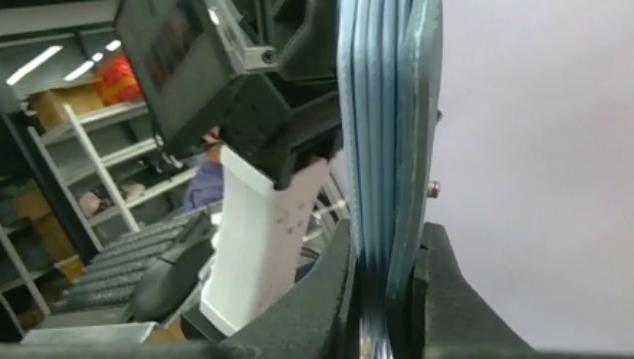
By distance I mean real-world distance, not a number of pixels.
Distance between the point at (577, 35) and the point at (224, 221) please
About 38.0 centimetres.
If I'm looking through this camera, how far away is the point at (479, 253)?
About 71.0 centimetres.
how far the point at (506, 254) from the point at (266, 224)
About 36.8 centimetres.
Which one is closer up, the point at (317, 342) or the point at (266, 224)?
The point at (317, 342).
